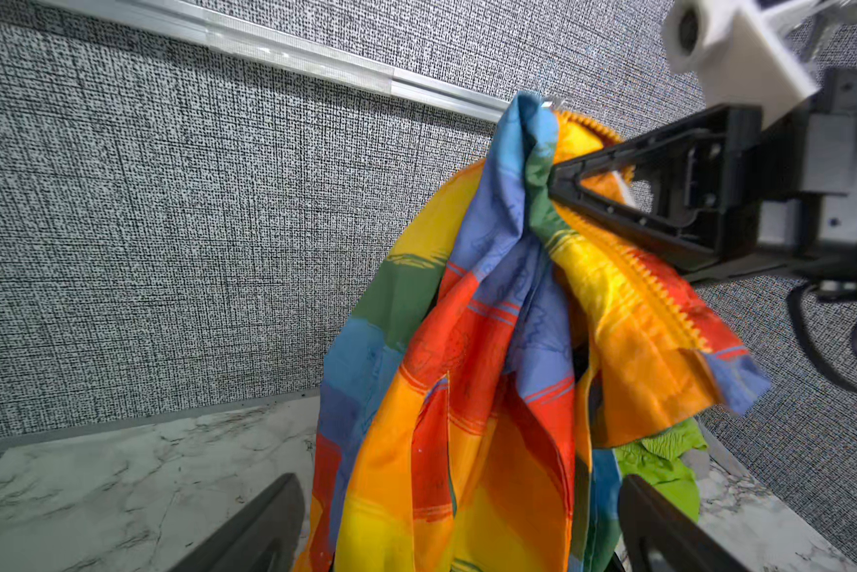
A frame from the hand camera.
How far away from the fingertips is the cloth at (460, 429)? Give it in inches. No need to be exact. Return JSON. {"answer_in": 2}
